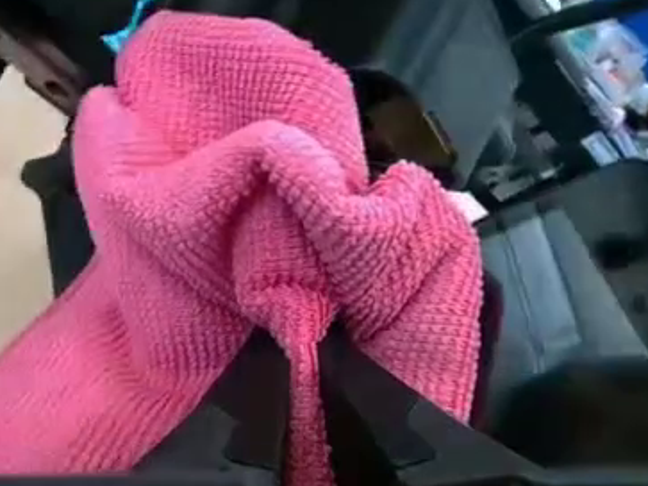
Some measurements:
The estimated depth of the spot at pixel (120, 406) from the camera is 0.09 m.
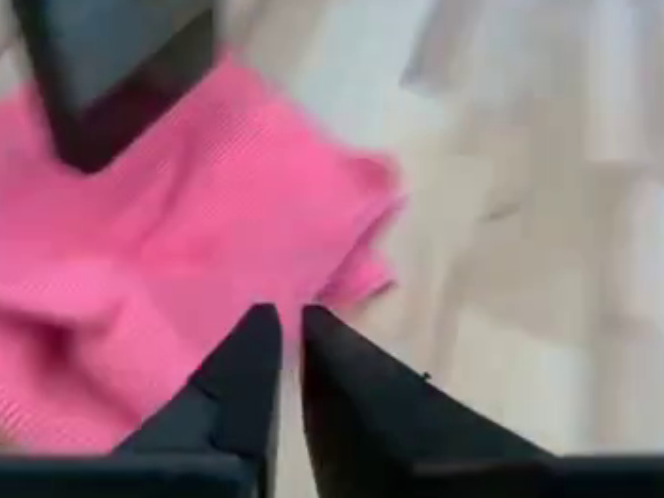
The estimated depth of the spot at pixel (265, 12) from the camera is 0.30 m.
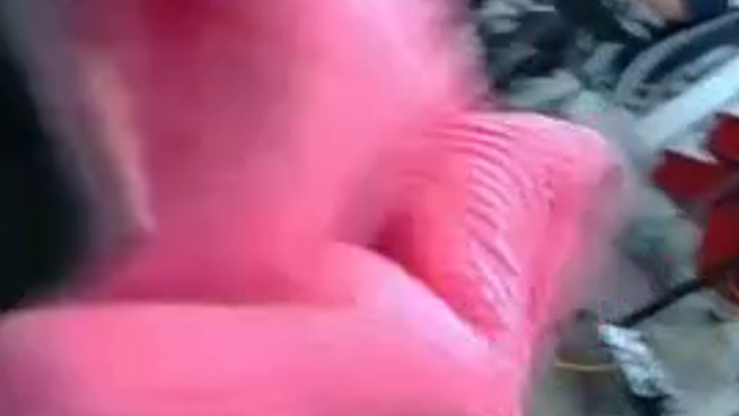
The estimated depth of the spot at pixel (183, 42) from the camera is 0.11 m.
